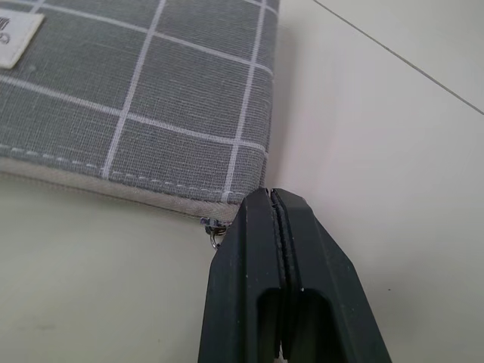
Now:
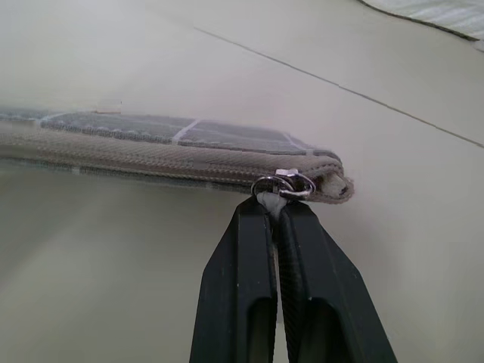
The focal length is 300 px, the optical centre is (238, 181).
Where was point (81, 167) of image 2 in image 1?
moved
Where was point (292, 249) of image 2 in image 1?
on the gripper
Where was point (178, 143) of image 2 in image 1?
moved
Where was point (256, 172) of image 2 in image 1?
moved
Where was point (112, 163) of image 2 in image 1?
moved
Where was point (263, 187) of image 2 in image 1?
moved
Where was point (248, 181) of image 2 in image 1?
moved
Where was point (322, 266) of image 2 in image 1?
on the gripper
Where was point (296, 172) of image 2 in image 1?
moved
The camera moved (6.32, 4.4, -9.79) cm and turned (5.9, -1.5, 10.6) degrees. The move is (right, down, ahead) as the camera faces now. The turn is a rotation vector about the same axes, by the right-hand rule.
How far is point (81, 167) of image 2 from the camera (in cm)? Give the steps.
In image 1: it moved, so can't triangulate
Depth ~ 8.9 cm
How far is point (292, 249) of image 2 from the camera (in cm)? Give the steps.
In image 1: it moves with the camera, so can't triangulate
Depth ~ 6.7 cm
